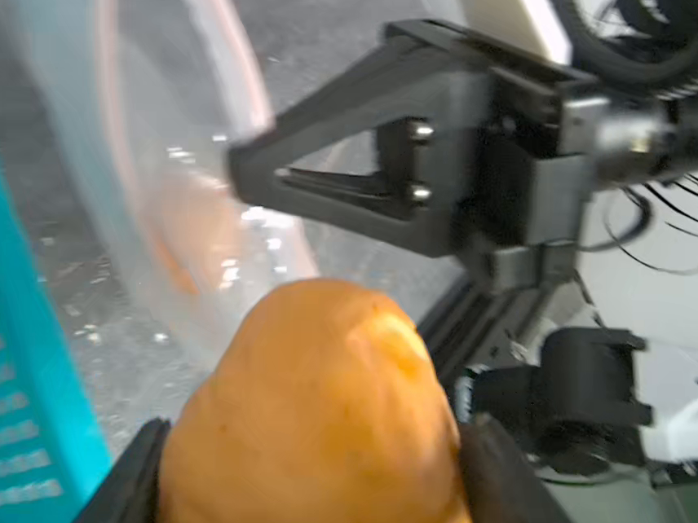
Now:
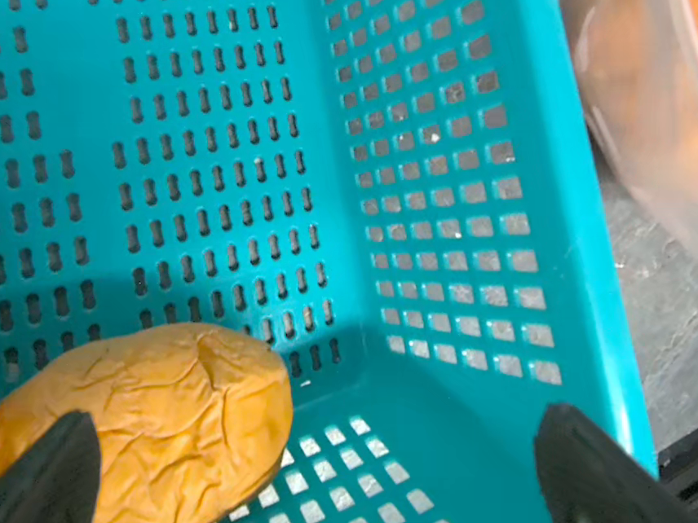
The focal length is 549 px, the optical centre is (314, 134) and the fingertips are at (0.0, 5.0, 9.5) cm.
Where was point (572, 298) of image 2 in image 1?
[45, 419]
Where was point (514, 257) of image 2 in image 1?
[11, 399]
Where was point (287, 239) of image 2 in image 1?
out of view
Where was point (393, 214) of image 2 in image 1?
out of view
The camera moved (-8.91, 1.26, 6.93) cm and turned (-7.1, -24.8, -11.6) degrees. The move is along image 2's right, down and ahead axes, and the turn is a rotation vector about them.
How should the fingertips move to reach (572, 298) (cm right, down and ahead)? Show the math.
Match in image 1: (45, 419)
Lens distortion: small
Without the rotation = (45, 419) rotated by (7.1, 24.8, 11.6) degrees = (270, 283)
Disparity in x = 270 - 572 = -302 px
Pixels from centre = 270 - 314 = -44 px
Depth = (focal length * move right - pixels from centre * move ahead) / disparity = (549 * (-8.91) - (-44) * 6.93) / (-302) = (-4891.59 - (-304.92)) / (-302) = -4586.67 / (-302) = 15.2 cm
Right of the camera: about 7.2 cm
Down from the camera: about 4.3 cm
From the fingertips = (right, down, depth) - fingertips = (7.2, 4.3, 15.2) - (0.0, 5.0, 9.5) = (7.2, -0.7, 5.7) cm
Between the fingers? no
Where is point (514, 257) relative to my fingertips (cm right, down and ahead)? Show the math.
Match in image 1: (11, 399)
Lens distortion: small
Without the rotation = (11, 399) rotated by (7.1, 24.8, 11.6) degrees = (248, 258)
Disparity in x = 248 - 514 = -266 px
Pixels from centre = 248 - 314 = -66 px
Depth = (focal length * move right - pixels from centre * move ahead) / disparity = (549 * (-8.91) - (-66) * 6.93) / (-266) = (-4891.59 - (-457.38)) / (-266) = -4434.21 / (-266) = 16.7 cm
Right of the camera: about 6.1 cm
Down from the camera: about 3.5 cm
From the fingertips = (right, down, depth) - fingertips = (6.1, 3.5, 16.7) - (0.0, 5.0, 9.5) = (6.1, -1.5, 7.2) cm
Between the fingers? no
